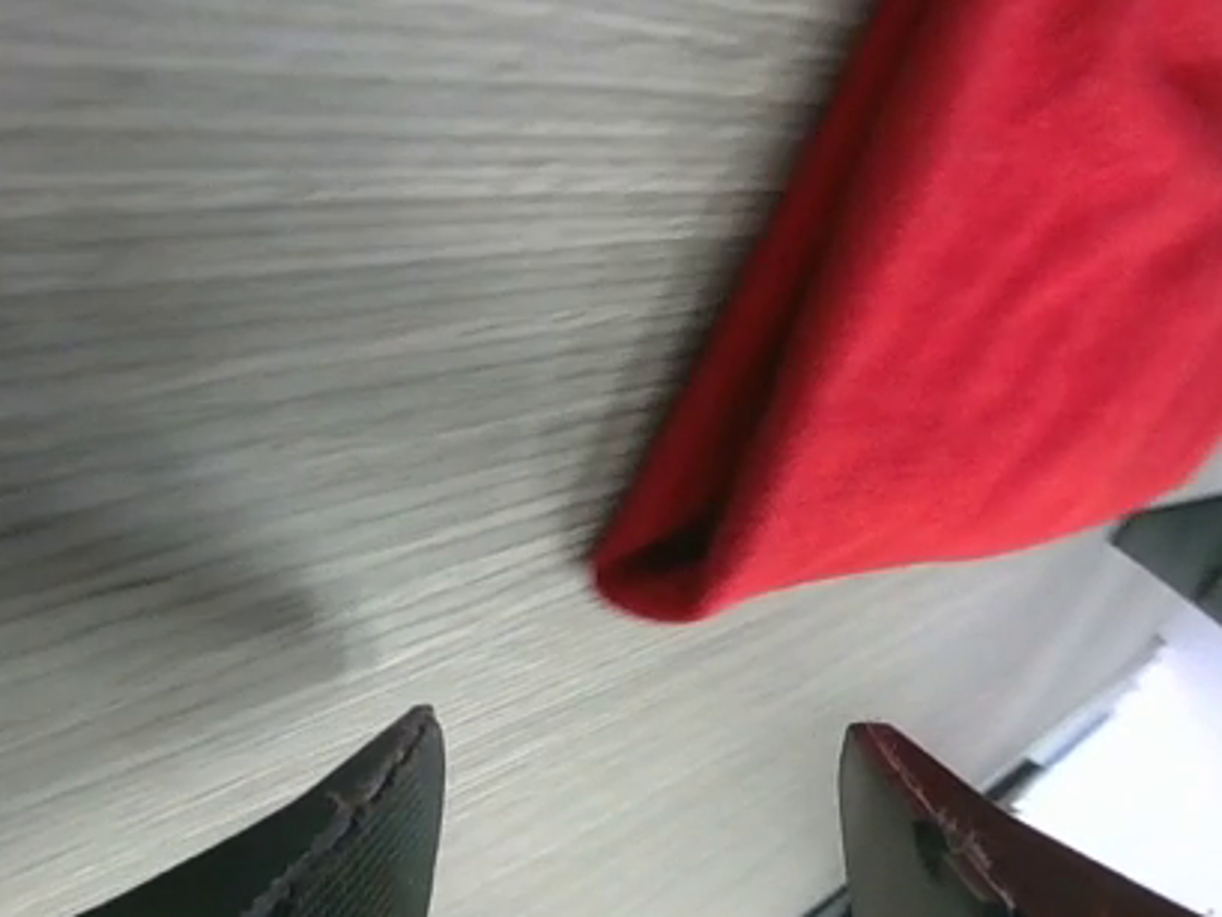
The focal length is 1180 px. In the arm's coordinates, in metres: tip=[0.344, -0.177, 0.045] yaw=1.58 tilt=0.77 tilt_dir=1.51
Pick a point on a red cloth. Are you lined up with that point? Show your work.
Red cloth: at (1127, 94)
Where the gripper would land if it went straight down: (490, 581)
Gap right in the picture ≈ 0.104 m
Gap up in the picture ≈ 0.040 m
Picture right, in the arm's axes = (cos(yaw), sin(yaw)) = (cos(1.58), sin(1.58)) = (-0.009, 1.000)
Picture up, in the arm's axes = (-sin(yaw), cos(yaw)) = (-1.000, -0.009)
Move = gap right × picture right + gap up × picture up = 0.104 × (-0.009, 1.000) + 0.040 × (-1.000, -0.009) = (-0.041, 0.104) m
New position = tip + move = (0.344, -0.177) + (-0.041, 0.104) = (0.303, -0.073) m
Distance to move = √((-0.041)² + 0.104²) = 0.112 m
Lined up (within 0.02 m)? 0.112 ≥ 0.02, so no
